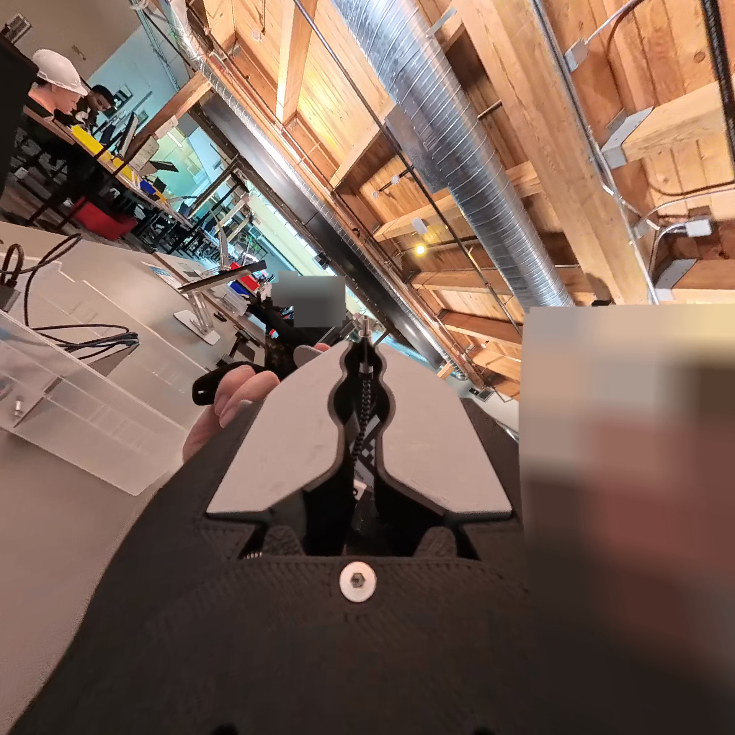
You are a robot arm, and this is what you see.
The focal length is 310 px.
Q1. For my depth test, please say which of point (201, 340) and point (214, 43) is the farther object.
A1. point (214, 43)

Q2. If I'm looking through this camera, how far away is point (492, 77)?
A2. 193.7cm

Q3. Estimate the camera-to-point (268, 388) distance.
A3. 21.4cm

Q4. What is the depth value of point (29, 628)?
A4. 20.9cm

